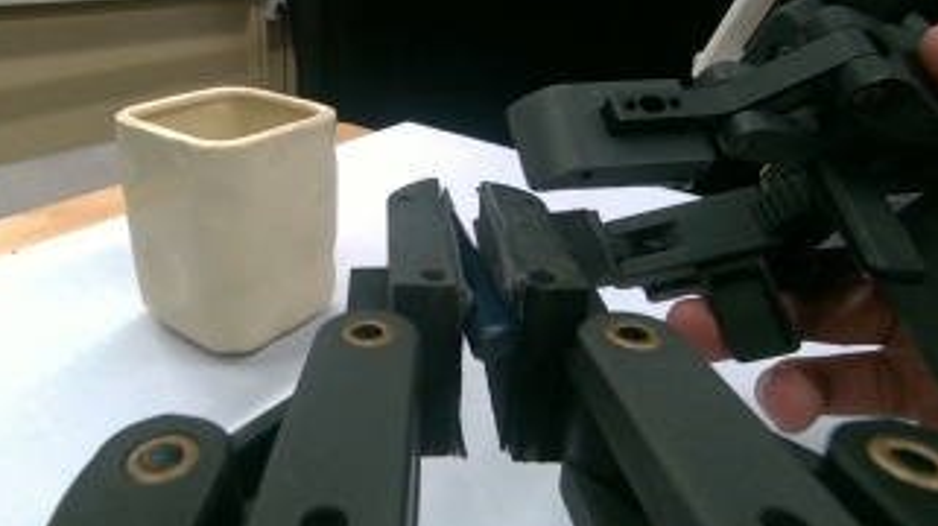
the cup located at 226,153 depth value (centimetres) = 25
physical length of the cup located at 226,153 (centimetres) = 14
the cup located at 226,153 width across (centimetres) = 10
